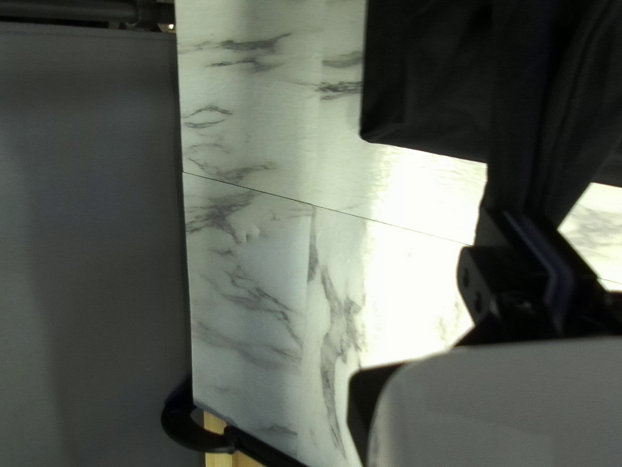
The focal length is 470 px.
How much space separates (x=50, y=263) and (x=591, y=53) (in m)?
0.429

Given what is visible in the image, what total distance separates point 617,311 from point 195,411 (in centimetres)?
58.7

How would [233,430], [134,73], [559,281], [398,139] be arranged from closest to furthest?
[559,281]
[398,139]
[134,73]
[233,430]

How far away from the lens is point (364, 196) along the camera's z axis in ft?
1.263

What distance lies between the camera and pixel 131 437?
1.862 feet

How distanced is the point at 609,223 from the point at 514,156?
0.199 m

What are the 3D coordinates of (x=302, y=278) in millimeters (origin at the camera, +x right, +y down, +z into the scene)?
(-8, 43, 446)

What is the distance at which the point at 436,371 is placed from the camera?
7.3 cm

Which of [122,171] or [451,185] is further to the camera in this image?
[122,171]

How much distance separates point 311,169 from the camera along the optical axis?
40.4 cm

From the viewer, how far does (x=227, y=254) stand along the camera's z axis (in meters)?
0.488

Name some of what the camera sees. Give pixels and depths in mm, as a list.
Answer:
- t-shirt [426,78]: 316 mm

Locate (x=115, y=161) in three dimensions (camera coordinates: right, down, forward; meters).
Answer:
(-0.184, -0.068, 0.444)

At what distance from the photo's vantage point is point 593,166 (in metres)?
0.154

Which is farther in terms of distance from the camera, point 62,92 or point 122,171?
point 122,171

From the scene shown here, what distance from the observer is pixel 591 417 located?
6.4 centimetres

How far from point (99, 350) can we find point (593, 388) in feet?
1.663

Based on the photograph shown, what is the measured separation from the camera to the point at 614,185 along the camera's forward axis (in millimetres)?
288
